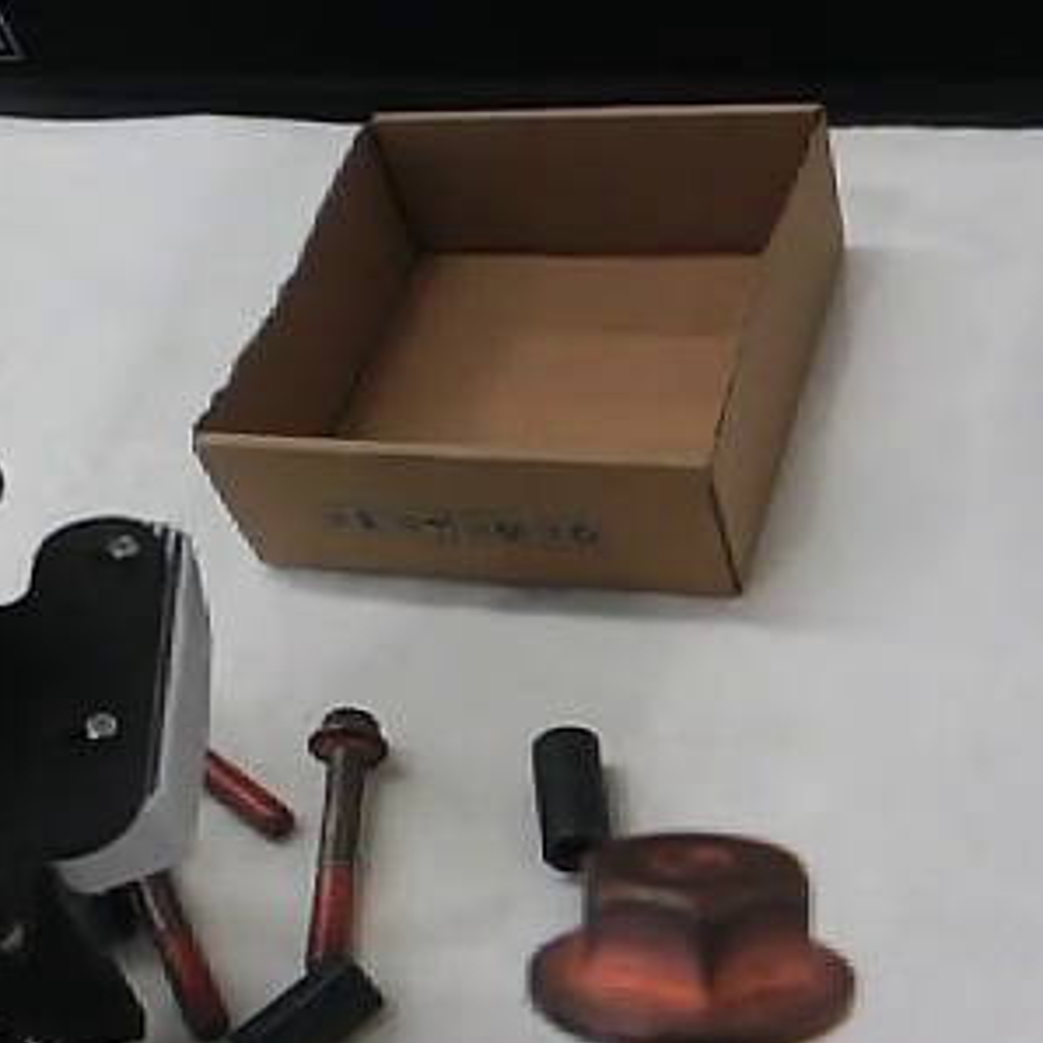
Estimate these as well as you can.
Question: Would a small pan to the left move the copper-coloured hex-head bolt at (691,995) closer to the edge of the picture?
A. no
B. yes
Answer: B

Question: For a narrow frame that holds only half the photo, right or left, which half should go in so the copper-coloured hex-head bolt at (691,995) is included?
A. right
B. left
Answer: A

